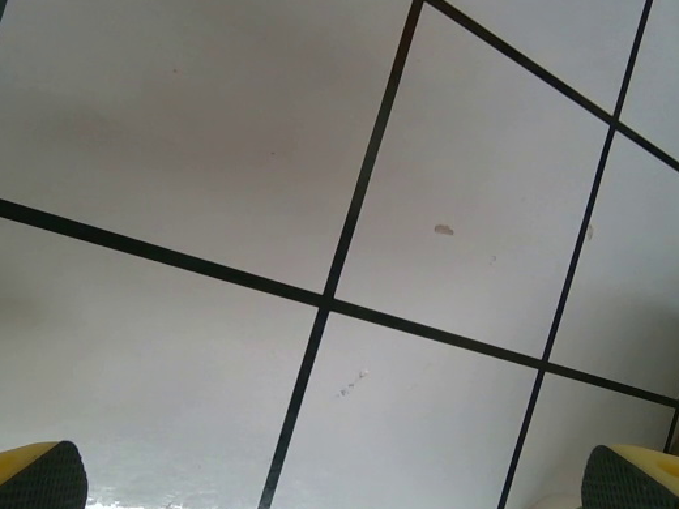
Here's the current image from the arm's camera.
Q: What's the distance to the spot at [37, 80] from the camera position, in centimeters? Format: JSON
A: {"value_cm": 11.7}
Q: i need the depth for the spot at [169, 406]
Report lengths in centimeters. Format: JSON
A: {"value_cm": 13.6}
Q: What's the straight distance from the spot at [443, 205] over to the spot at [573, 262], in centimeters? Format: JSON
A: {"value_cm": 6.9}
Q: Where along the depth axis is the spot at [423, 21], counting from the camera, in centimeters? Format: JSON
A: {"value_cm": 16.4}
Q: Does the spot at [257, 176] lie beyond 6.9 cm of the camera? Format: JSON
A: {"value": true}
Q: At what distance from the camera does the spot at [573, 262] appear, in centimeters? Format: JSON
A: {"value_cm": 20.4}
